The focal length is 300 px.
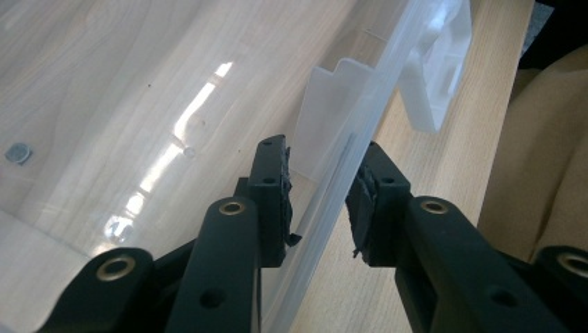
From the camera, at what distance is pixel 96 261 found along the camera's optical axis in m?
0.060

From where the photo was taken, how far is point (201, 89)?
0.190 meters

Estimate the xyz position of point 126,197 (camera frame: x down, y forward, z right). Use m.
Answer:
(0.017, 0.163, -0.091)

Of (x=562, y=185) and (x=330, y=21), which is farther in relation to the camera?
(x=330, y=21)

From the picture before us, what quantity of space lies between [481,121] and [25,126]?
0.285 m

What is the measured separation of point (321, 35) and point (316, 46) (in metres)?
0.011

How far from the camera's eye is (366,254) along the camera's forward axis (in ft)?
0.288

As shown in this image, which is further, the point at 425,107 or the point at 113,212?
the point at 113,212

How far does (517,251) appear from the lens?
6.18 inches

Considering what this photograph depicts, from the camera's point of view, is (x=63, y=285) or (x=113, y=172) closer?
(x=63, y=285)

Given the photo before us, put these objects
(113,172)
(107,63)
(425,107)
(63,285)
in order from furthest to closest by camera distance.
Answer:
(107,63) → (113,172) → (63,285) → (425,107)

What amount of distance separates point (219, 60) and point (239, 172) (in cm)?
8.0

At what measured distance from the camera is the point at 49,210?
15.7cm

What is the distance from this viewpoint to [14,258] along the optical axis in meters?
0.148

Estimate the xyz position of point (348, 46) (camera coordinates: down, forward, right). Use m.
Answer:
(-0.086, 0.215, 0.039)

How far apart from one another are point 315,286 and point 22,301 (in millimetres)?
141

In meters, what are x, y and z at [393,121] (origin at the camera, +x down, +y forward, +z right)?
(-0.030, 0.198, 0.065)

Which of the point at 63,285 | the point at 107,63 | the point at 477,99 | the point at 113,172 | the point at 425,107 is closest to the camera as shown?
the point at 425,107

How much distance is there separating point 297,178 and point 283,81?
67mm

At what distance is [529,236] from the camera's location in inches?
6.23

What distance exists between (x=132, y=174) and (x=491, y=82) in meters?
0.250

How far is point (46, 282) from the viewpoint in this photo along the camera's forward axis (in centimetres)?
14.6

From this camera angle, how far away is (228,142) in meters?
0.180
